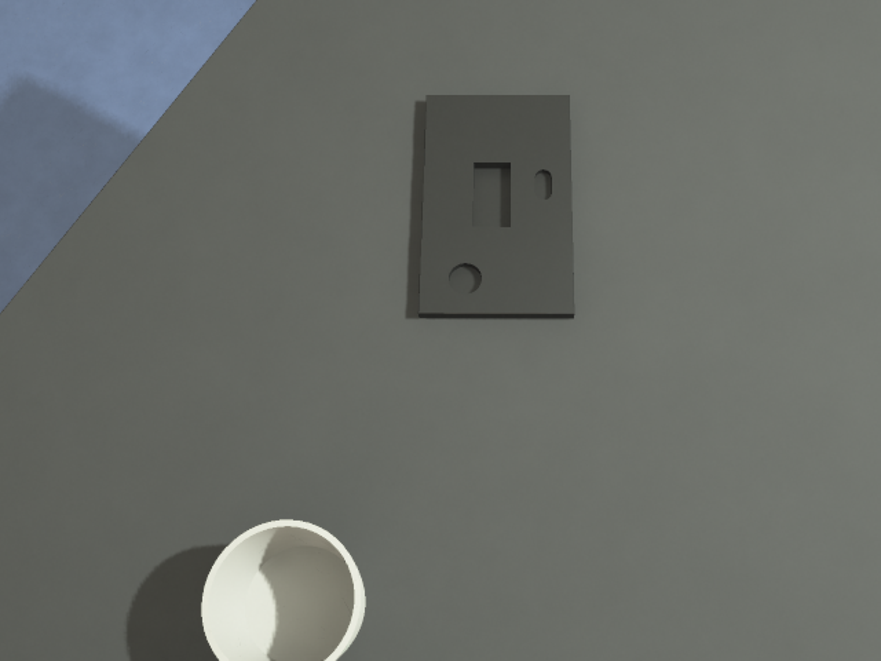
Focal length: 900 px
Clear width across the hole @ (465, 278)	2.1 centimeters
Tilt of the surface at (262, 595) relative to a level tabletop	0°
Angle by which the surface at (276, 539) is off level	84°
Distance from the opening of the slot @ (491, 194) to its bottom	0.7 centimeters
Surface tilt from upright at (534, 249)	90°
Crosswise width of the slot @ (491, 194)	2.4 centimeters
